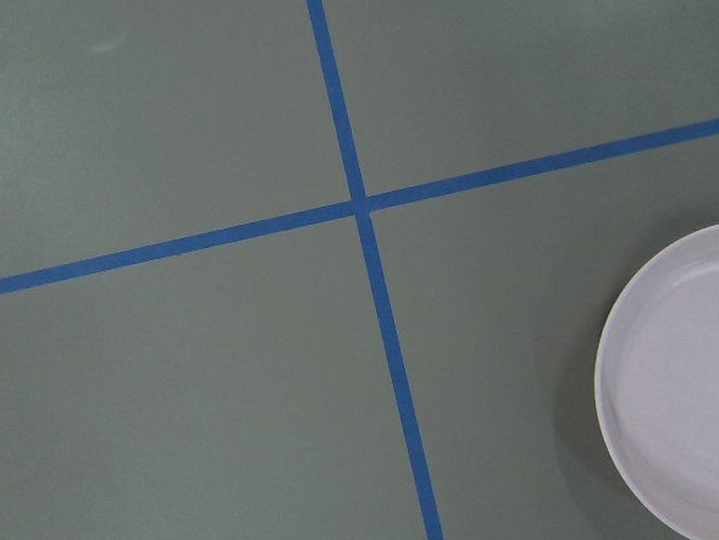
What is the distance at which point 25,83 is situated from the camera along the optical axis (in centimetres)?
38.3

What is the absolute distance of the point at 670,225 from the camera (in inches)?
14.77

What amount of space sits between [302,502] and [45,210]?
259 mm

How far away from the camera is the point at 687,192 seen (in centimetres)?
37.6

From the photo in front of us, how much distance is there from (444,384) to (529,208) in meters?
0.128

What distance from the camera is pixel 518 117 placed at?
0.380 meters

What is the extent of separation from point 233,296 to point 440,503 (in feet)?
0.626

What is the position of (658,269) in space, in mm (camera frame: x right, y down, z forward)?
(183, 0, 350)

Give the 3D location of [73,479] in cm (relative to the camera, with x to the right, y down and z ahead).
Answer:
(-18.9, 13.8, 36.7)

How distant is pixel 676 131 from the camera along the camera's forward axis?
379mm

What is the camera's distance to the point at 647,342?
0.365m

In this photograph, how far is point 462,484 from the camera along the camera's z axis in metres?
0.366

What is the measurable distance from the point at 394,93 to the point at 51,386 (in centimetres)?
30.1

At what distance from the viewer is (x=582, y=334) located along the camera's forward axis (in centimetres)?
37.1

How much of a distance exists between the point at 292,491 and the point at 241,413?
0.199ft

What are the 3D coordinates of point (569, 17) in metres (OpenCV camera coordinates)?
(0.140, -0.169, 0.384)

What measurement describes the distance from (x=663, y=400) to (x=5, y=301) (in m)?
0.436

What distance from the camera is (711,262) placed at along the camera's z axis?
0.363 m
